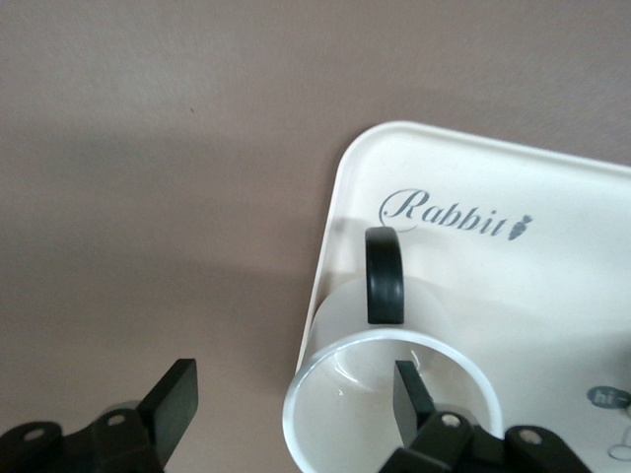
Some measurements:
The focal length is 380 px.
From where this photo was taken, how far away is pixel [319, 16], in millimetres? 207 millimetres
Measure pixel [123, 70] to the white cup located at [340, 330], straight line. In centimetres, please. 19.7 centimetres
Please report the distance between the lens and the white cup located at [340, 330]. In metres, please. 0.170 metres
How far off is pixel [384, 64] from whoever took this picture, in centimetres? 21.0 centimetres
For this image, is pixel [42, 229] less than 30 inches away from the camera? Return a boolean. true
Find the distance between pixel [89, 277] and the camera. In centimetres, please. 26.3 centimetres
